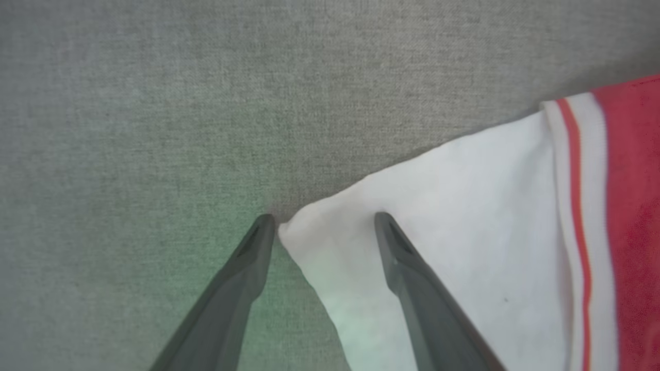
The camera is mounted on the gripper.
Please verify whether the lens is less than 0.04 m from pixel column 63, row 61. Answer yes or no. No
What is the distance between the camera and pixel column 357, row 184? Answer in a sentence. Pixel column 357, row 184 appears at a camera distance of 0.101 m.
